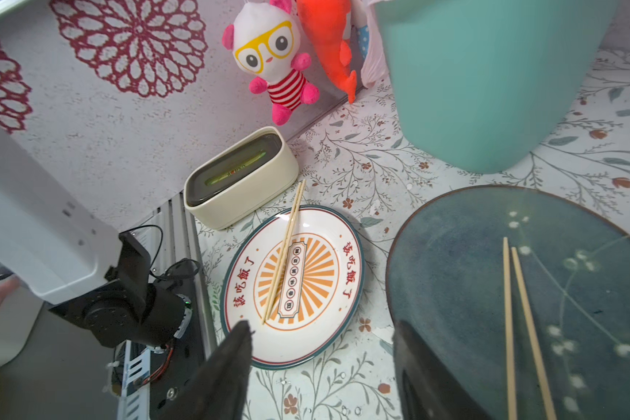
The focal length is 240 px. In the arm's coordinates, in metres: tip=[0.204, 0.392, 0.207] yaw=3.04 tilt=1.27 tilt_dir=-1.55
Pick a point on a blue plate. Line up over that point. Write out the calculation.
Blue plate: at (601, 294)
Where the gripper would land: (398, 404)
Gap right in the picture ≈ 0.182 m
Gap up in the picture ≈ 0.061 m
Picture right, in the arm's axes = (cos(yaw), sin(yaw)) = (cos(3.04), sin(3.04)) = (-0.995, 0.101)
Picture up, in the arm's axes = (-sin(yaw), cos(yaw)) = (-0.101, -0.995)
Move = gap right × picture right + gap up × picture up = 0.182 × (-0.995, 0.101) + 0.061 × (-0.101, -0.995) = (-0.187, -0.042) m
New position = tip + move = (0.204, 0.392) + (-0.187, -0.042) = (0.017, 0.350) m
Length of the move = √((-0.187)² + (-0.042)²) = 0.192 m
Lined up to begin with (within 0.02 m)? 0.192 ≥ 0.02, so no
